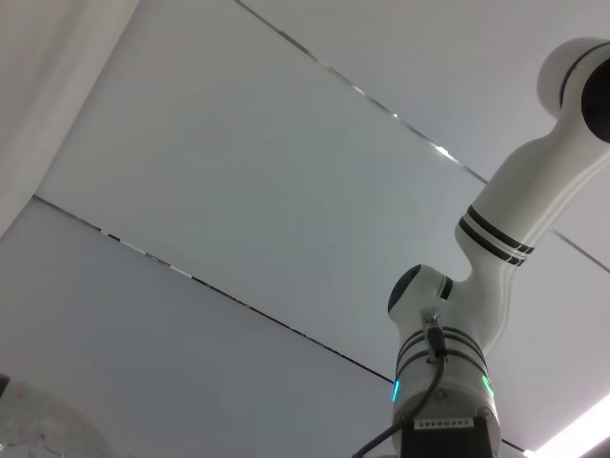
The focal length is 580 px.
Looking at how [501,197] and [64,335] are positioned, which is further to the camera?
[64,335]

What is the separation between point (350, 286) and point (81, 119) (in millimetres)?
479

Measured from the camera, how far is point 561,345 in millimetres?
1021

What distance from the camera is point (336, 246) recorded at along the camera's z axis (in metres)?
0.918

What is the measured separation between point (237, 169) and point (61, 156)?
249 mm

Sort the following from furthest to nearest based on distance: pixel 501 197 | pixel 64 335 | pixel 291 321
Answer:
pixel 291 321
pixel 64 335
pixel 501 197

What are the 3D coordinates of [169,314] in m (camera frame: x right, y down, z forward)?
(-0.208, 0.122, 0.845)

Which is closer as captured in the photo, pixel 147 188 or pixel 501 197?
pixel 501 197

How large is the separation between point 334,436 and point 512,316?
0.369 metres

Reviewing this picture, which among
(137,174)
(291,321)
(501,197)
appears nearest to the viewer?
(501,197)

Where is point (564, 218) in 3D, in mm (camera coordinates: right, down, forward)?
(388, -18, 892)

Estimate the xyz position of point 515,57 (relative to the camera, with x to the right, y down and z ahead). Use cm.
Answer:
(26.9, -22.8, 76.8)

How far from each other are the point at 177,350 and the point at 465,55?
0.556m

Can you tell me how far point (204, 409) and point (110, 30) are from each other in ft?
1.550

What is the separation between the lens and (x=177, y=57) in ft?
2.527

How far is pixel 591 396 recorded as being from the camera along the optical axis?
1085 millimetres

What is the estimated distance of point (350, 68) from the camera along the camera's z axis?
2.555ft

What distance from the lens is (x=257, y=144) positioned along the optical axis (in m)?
0.831

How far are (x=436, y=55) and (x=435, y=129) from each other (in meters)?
0.102

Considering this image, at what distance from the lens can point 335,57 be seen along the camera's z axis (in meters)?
0.772

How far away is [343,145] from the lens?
0.833 m

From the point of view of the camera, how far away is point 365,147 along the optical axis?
0.835 m

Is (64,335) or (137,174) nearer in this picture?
(64,335)
